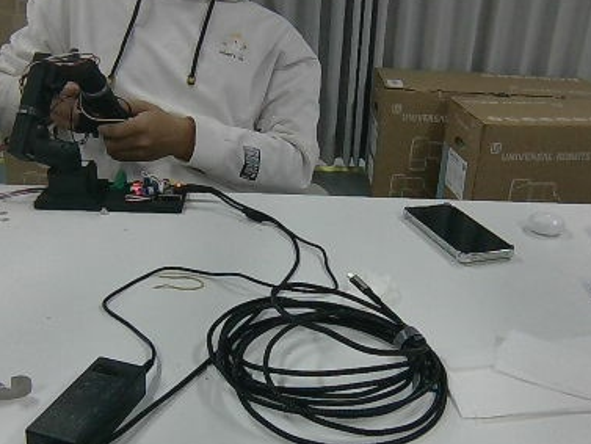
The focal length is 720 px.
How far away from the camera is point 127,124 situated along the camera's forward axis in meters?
1.174

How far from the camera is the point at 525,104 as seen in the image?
2.626 m

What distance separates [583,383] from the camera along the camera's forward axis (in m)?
0.656

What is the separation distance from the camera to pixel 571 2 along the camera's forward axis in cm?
307.0

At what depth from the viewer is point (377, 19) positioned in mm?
3001

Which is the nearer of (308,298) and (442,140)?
(308,298)

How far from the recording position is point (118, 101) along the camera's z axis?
115.5cm

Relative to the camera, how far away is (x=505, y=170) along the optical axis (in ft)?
8.037

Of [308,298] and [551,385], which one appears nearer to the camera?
[551,385]

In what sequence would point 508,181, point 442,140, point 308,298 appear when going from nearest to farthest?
1. point 308,298
2. point 508,181
3. point 442,140

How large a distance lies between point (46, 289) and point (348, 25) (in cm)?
244.7

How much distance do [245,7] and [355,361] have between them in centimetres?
88.4

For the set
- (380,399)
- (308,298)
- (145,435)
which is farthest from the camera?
(308,298)

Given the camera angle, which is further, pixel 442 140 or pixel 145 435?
pixel 442 140

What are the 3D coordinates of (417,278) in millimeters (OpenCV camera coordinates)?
(142, 66, 839)

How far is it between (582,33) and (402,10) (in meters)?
0.793

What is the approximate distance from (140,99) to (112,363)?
0.763 meters

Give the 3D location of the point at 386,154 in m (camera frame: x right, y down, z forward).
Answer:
(0.354, -0.260, 2.839)

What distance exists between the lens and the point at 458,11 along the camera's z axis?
304.9 centimetres

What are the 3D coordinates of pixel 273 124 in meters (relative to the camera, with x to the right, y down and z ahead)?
(-0.041, -0.181, 1.379)

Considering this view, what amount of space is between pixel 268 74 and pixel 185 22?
174 mm

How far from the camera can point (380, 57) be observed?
3074 mm

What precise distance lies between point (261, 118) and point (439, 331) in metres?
0.755
